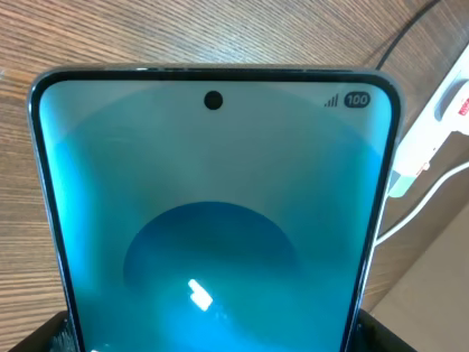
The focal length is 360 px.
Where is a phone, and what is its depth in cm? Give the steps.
Position in the image: (214, 167)
Edge pixels: (53, 235), (375, 235)
Apparent size = 375 - 53 = 322 px
Real size: about 7.2 cm
Distance = focal length * real size / apparent size = 360 * 7.2 / 322 = 8.0 cm
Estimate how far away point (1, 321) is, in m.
0.269
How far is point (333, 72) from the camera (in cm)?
6.7
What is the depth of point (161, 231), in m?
0.082
